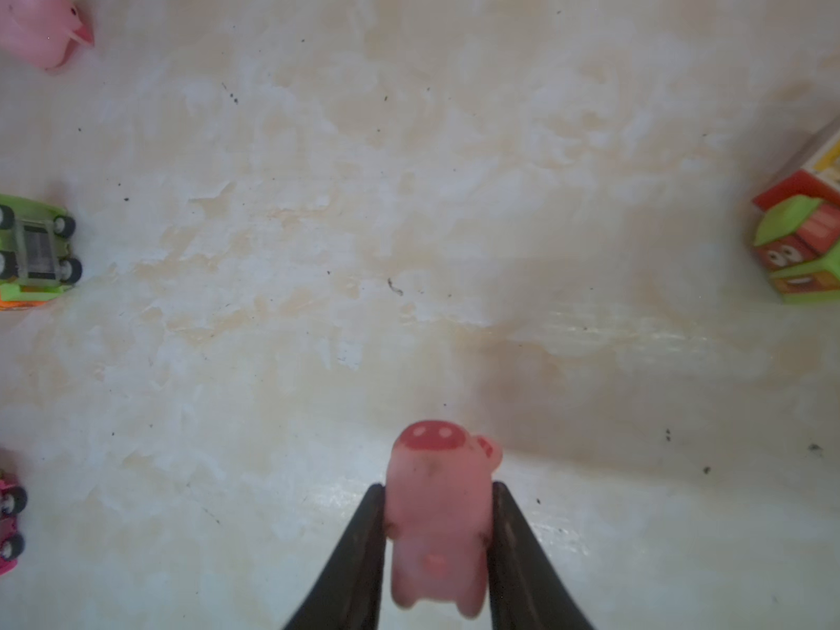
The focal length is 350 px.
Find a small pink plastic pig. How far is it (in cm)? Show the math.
Pixel: (442, 462)
Endpoints: (385, 510), (492, 523)
Apparent size = √((492 - 385)² + (523 - 510)²) = 108 px
Physical size ≈ 2.5 cm
Distance from the camera = focal length × physical size / apparent size = 350 × 2.5 / 108 = 8.1 cm
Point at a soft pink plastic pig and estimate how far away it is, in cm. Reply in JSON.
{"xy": [37, 27], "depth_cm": 17.7}
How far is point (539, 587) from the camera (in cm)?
6.1
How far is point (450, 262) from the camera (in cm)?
14.9
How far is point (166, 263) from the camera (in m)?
0.18
